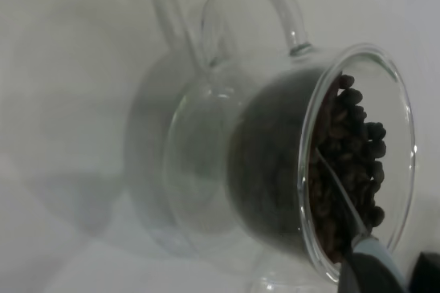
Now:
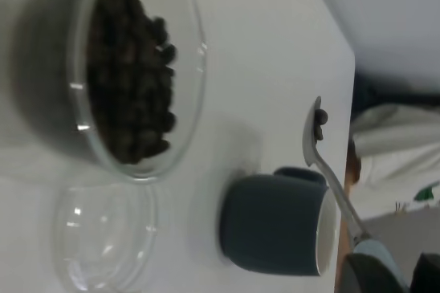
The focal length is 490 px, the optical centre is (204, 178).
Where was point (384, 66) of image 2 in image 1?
out of view
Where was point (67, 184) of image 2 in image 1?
[259, 264]
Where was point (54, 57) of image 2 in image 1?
[278, 160]
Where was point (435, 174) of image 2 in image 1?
out of view
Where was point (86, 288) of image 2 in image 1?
out of view
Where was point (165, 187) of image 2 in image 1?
hidden
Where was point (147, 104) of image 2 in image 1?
[357, 200]
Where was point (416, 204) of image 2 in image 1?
out of view
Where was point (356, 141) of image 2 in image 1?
out of view
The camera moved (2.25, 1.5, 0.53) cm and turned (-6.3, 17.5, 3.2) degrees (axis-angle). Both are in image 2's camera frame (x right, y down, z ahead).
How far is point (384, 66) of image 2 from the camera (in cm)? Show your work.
Match in image 1: out of view, so can't triangulate
Depth by eye ≈ 102.1 cm
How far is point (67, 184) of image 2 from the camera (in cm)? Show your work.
Match in image 1: (259, 264)
Lens distortion: small
Without the rotation = (259, 264) rotated by (6.3, -17.5, -3.2) degrees = (111, 211)
Parallax in x = 111 - 67 = 44 px
Pixels from centre = 111 - 204 = -93 px
Depth = (focal length × move right - pixels from centre × move ahead) / parallax = (490 × 2.25 - (-93) × 0.53) / 44 = (1102.5 - (-49.29)) / 44 = 1151.79 / 44 = 26.2 cm
